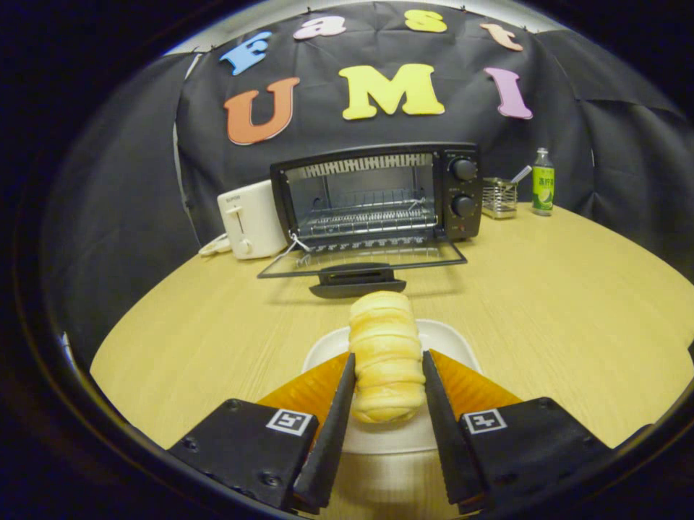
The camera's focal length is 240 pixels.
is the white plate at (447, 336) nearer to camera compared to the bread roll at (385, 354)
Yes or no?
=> No
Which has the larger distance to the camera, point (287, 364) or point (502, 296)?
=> Point (502, 296)
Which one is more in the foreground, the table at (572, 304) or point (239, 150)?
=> The table at (572, 304)
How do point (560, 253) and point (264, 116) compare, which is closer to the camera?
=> Point (560, 253)
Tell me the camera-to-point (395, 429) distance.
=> Around 0.114 m
